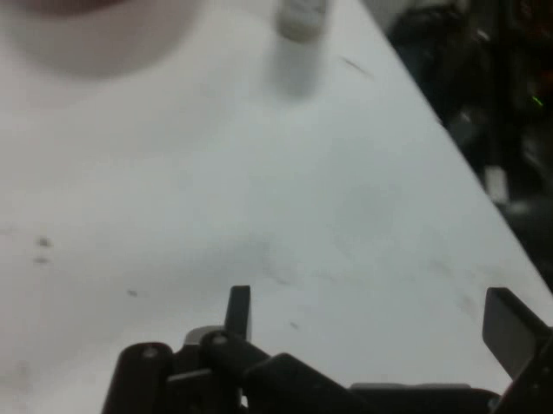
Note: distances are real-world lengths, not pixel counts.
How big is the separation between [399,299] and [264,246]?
96 mm

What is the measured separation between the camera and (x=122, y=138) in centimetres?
36.1

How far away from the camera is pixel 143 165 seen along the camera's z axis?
35.8cm

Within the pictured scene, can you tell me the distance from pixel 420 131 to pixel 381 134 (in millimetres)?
28

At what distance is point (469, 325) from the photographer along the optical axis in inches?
13.70

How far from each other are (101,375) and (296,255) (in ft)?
0.466

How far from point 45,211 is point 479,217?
0.956 ft

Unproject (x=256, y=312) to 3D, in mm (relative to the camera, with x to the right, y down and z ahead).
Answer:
(-13, 69, 342)

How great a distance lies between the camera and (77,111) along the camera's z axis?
0.363 meters

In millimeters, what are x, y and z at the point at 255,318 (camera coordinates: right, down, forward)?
(-14, 73, 341)

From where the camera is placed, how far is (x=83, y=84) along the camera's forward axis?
368 mm

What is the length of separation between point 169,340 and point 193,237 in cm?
6.7

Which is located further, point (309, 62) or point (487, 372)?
point (309, 62)

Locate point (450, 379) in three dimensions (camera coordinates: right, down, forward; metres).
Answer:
(0.111, 0.111, 0.339)

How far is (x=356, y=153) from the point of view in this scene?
37.1cm

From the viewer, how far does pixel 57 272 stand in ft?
1.110

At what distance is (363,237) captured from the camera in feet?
1.175

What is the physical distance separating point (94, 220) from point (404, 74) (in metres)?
0.242

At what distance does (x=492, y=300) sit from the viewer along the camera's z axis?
0.167m
